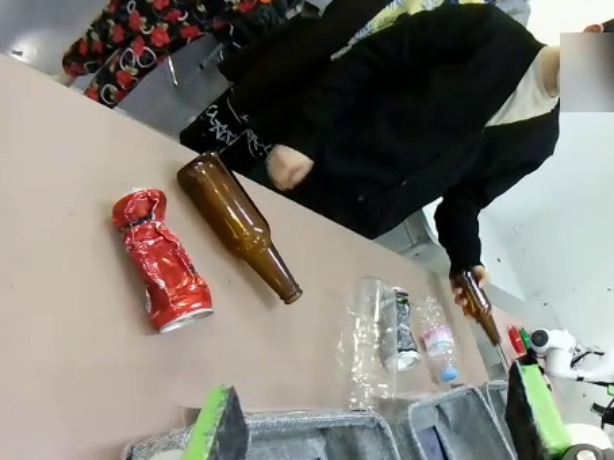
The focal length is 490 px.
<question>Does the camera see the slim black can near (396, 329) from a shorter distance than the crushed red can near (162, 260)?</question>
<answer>No</answer>
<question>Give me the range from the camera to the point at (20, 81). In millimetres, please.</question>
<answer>399 millimetres</answer>
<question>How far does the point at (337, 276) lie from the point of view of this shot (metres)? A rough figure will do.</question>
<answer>0.74 metres</answer>
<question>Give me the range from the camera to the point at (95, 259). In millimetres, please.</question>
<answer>392 millimetres</answer>
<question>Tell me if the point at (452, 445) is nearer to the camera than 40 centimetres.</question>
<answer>No</answer>
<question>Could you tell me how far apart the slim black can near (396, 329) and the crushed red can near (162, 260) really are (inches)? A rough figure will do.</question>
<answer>18 inches</answer>
